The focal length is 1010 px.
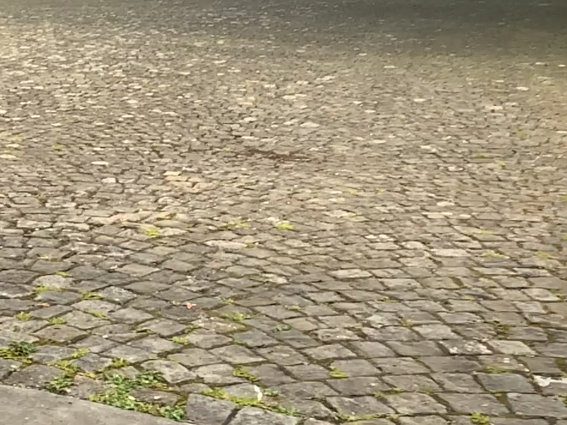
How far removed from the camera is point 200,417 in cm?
171

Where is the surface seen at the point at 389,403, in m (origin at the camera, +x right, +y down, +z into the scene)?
(0.18, 0.34, 1.83)

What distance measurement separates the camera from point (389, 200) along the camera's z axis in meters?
3.74

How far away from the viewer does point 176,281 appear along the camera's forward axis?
2.51 m

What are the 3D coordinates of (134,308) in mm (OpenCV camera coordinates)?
(-334, 218, 2249)

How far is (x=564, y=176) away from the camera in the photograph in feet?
14.5

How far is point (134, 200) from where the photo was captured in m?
3.49

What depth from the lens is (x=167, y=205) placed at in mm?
3440

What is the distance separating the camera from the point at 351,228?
325cm

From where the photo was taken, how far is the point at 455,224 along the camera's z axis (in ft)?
11.2

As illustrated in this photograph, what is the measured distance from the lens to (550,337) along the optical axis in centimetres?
227
